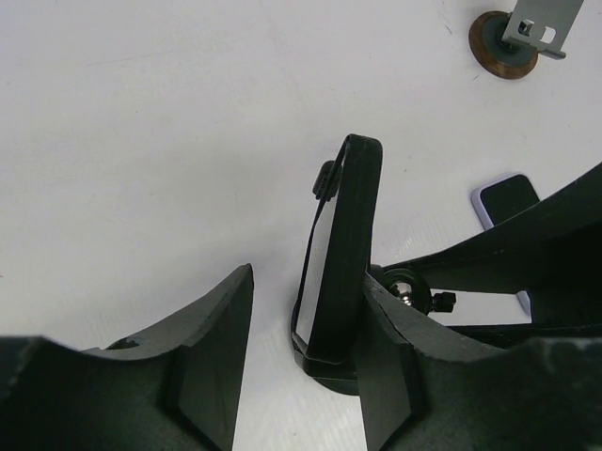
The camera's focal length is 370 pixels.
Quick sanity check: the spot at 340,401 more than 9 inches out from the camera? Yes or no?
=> Yes.
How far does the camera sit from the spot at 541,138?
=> 17.3 inches.
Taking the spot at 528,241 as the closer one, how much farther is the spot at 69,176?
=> 7.0 inches.
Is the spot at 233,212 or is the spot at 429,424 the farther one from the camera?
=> The spot at 233,212.
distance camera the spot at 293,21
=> 16.0 inches.
